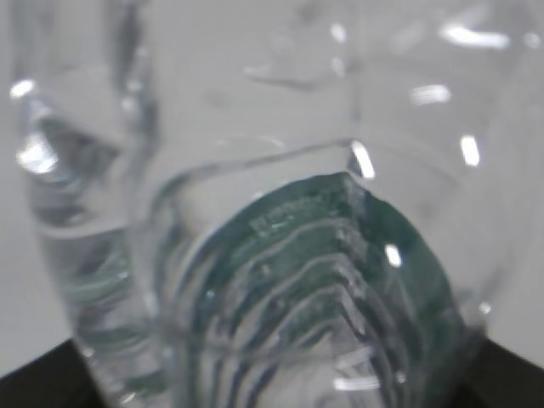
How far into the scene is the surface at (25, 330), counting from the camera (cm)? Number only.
25.0
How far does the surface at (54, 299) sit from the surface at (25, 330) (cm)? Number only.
2.3
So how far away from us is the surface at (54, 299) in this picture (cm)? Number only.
26.5
